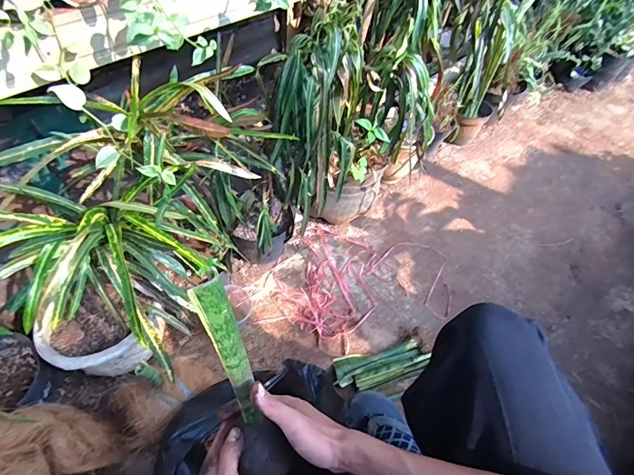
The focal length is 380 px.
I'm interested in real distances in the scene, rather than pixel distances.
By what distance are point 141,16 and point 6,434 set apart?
1.914 feet

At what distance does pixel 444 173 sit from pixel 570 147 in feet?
1.83

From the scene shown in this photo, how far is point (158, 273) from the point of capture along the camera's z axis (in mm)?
596

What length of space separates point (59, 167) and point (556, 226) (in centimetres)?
148.8

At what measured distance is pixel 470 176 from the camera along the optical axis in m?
1.24

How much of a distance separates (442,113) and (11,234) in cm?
111.8

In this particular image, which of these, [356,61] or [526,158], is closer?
[356,61]

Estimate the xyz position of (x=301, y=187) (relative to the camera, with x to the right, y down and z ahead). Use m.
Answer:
(-0.030, -0.099, 0.733)

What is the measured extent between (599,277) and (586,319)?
0.17m

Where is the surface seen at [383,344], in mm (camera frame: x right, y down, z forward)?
(152, 243, 853)

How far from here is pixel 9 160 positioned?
0.54m

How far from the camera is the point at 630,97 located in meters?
1.61

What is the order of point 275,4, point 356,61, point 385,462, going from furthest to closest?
point 356,61
point 275,4
point 385,462

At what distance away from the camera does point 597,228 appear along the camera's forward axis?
3.772ft

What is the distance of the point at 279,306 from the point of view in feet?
2.91

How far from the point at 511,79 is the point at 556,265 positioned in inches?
27.20

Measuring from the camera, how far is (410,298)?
3.052ft

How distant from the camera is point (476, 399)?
376 mm

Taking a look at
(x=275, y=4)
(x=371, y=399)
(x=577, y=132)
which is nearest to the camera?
(x=275, y=4)

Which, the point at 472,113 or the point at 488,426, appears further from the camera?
the point at 472,113

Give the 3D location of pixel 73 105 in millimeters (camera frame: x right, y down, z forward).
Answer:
(-329, -178, 505)

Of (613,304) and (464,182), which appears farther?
(464,182)

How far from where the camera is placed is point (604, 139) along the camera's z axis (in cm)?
146.1
